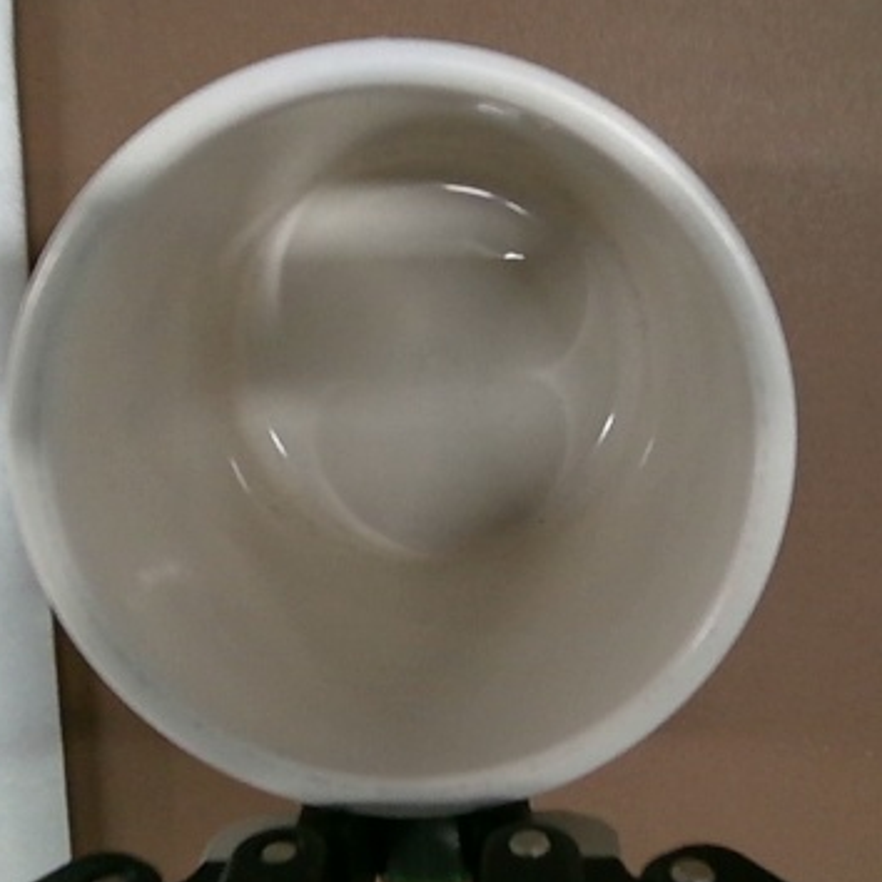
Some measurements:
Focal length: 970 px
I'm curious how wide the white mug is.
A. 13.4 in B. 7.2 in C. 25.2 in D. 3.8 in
D

